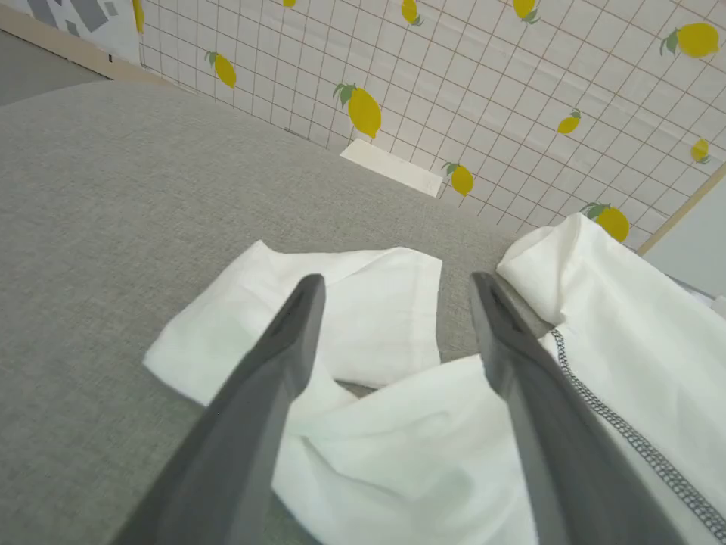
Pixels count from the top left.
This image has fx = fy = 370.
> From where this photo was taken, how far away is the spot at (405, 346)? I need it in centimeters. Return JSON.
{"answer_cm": 20.2}
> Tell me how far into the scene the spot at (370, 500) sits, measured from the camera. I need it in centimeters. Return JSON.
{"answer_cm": 14.1}
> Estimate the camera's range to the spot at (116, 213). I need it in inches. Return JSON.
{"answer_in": 8.7}
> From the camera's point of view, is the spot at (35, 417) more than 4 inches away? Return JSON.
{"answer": true}
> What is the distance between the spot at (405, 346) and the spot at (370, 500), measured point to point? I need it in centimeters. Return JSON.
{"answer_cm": 7.9}
